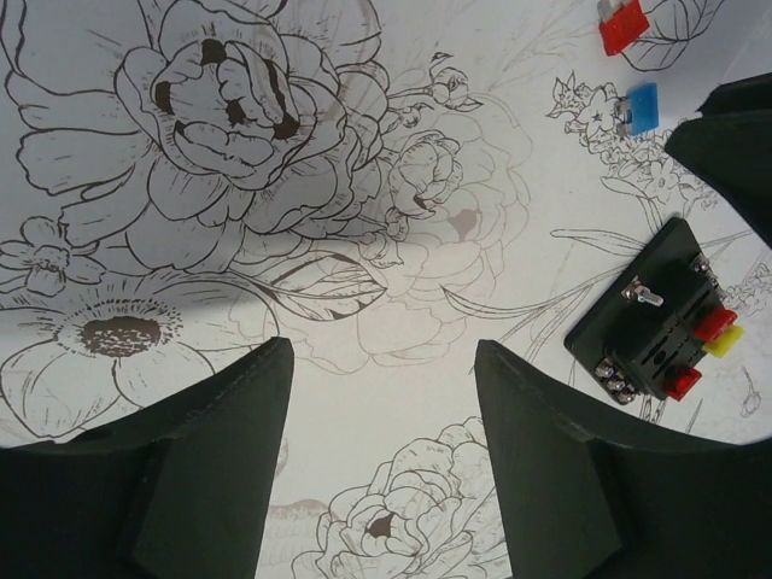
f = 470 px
### to reach the blue fuse at x=636, y=109 do the jaws go right?
1: No
2: Yes
2: Yes

### Identify whether the small red fuse at x=688, y=376 is left or right of the gripper in the image.
1: left
2: right
2: right

### How much approach distance remains between the fingertips and the blue fuse at x=636, y=109?
1: 16.7 cm
2: 10.2 cm
3: 6.2 cm
4: 3.8 cm
2: 10.2 cm

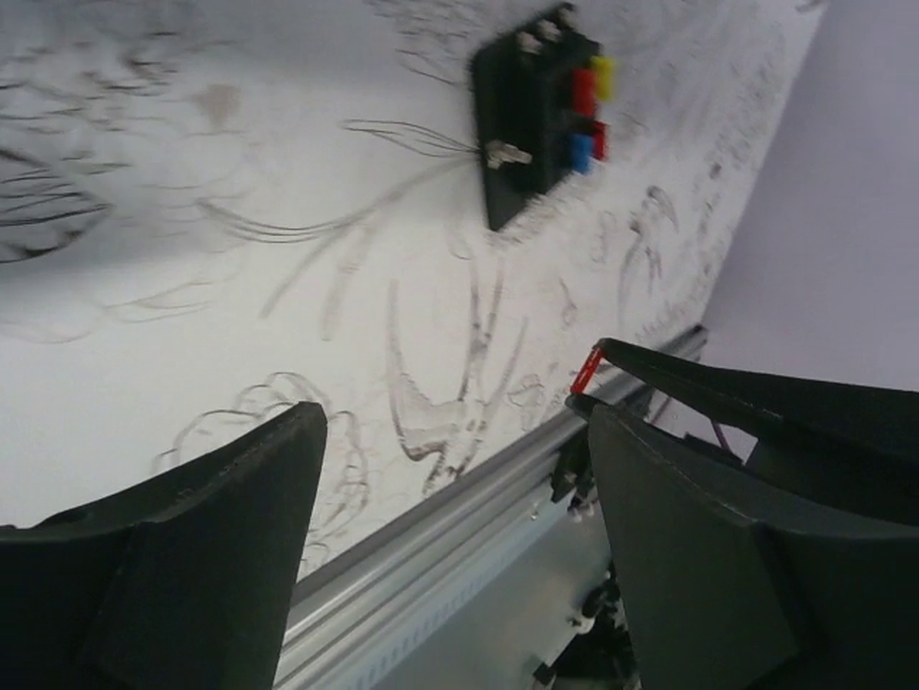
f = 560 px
### to reach the blue fuse at x=582, y=143 do the jaws go right?
1: Yes
2: No
1: Yes

### Identify whether the yellow fuse at x=605, y=68 is left or right of the gripper in the image.
1: right
2: left
1: right

### How much approach distance remains between the fingertips and the yellow fuse at x=605, y=68?
1: 17.3 cm
2: 8.4 cm
1: 17.3 cm

